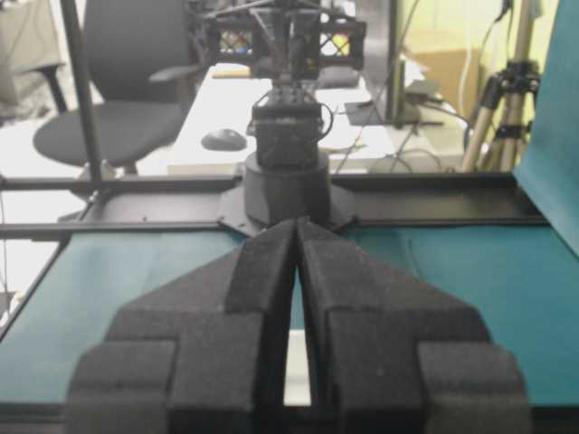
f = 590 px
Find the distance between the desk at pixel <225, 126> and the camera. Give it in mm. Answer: 1418mm.
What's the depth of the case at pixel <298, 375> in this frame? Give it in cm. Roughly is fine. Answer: 57cm.
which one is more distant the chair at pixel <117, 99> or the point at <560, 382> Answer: The chair at pixel <117, 99>.
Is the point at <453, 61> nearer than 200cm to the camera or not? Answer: No.
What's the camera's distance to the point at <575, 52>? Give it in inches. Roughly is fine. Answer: 30in.
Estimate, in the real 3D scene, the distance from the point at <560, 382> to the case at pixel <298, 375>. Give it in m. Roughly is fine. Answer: 0.26m.
